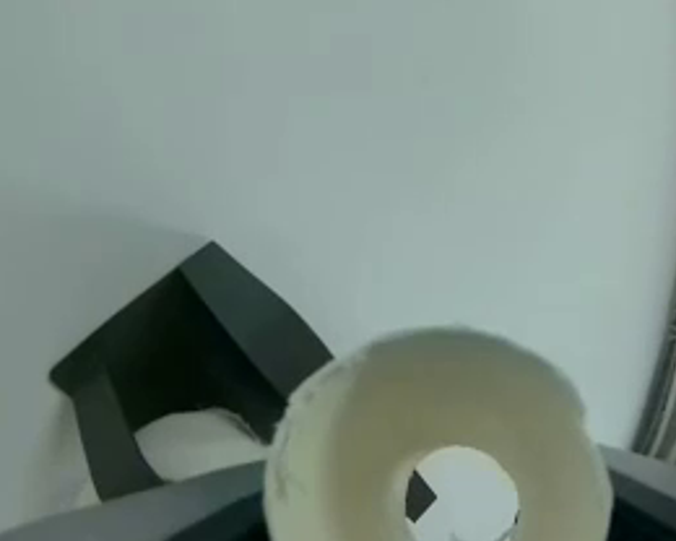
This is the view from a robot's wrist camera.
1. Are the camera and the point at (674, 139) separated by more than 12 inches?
Yes
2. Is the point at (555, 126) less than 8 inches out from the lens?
No
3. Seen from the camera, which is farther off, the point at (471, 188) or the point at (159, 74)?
The point at (471, 188)
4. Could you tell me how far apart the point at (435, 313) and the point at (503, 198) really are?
5.5 inches
